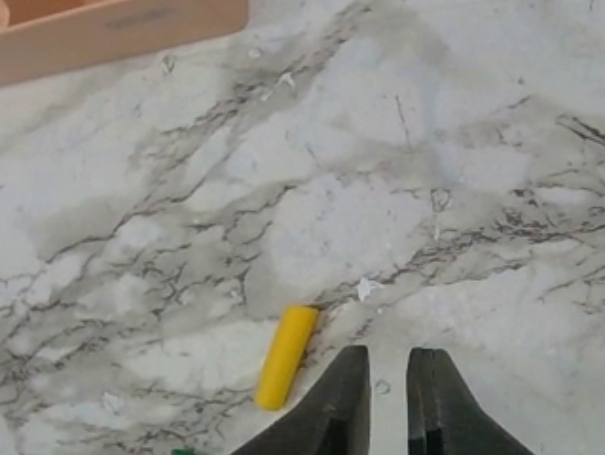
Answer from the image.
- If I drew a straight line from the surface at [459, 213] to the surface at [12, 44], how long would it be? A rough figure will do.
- 197 mm.
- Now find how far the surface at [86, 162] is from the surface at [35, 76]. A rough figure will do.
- 50 mm.
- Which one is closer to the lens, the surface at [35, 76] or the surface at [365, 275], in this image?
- The surface at [365, 275].
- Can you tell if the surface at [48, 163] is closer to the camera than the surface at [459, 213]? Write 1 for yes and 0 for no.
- 0
